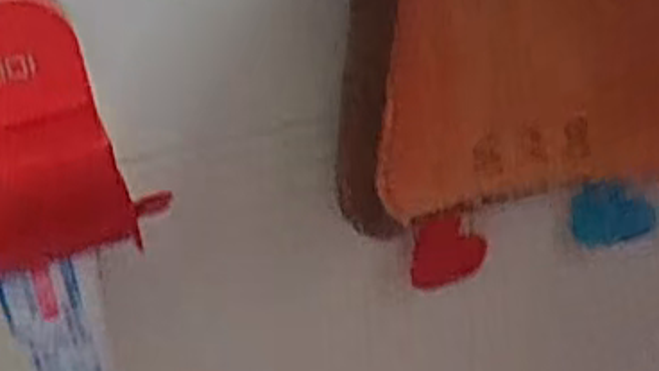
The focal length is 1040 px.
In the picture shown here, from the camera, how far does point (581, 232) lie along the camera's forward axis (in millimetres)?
407

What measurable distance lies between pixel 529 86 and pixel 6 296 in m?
0.190

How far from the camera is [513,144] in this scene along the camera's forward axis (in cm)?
36.9

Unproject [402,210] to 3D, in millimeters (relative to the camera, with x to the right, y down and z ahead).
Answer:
(24, 8, 344)

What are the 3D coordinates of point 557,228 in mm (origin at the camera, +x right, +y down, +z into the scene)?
(88, 17, 406)

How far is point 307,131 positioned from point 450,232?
0.213ft

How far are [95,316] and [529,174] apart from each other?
163mm

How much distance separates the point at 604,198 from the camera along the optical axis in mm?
401

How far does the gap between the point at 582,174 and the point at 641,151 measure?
0.079ft

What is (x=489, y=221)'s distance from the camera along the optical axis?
0.390 meters

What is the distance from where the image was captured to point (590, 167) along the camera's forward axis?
0.387 metres

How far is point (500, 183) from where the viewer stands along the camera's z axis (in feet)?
1.229

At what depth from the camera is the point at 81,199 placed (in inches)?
11.43

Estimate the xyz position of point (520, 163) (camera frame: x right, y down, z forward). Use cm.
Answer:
(6.8, -0.7, 37.2)

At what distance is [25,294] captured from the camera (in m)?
0.295

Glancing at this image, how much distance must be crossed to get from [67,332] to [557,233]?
20.0cm

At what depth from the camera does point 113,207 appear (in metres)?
0.292
